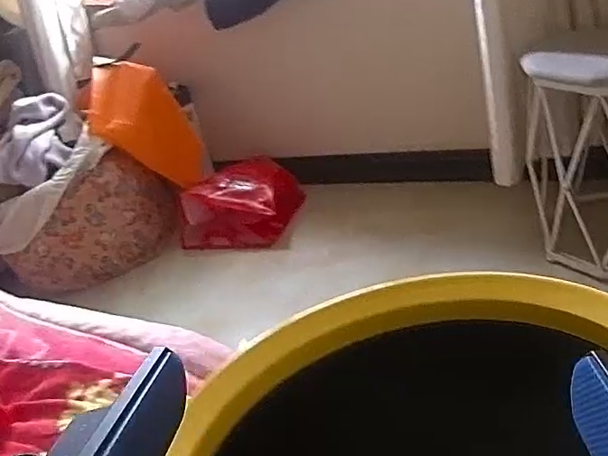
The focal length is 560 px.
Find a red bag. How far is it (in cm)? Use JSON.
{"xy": [239, 208], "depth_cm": 148.6}
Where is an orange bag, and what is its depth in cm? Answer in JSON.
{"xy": [135, 109], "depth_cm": 142.9}
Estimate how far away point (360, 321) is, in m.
0.31
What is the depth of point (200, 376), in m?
0.35
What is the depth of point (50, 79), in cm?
163.2
